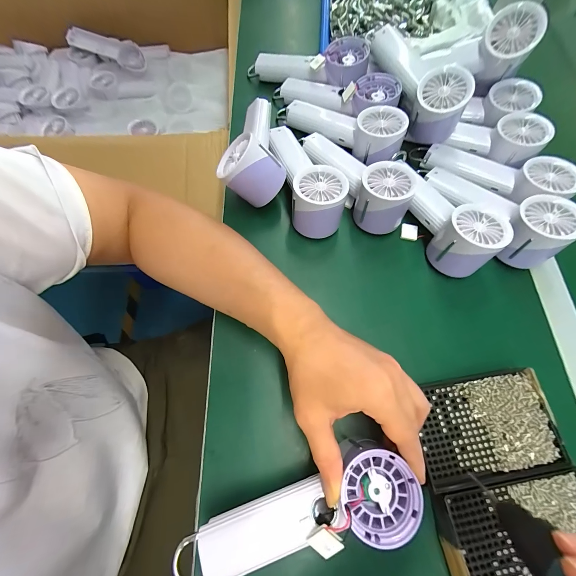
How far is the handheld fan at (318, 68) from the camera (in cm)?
41.3
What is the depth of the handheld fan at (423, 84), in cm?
36.4
